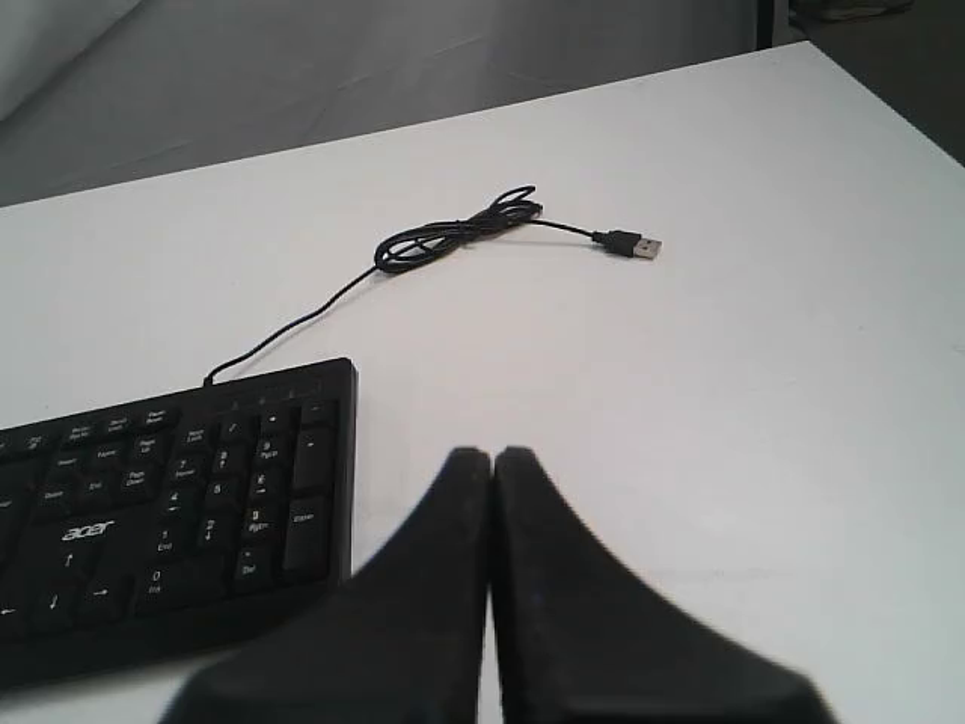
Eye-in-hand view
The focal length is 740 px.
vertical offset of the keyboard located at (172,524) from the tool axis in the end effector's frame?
11.1 centimetres down.
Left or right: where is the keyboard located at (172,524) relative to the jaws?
Left.
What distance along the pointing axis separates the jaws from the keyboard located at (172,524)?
16.6 centimetres.
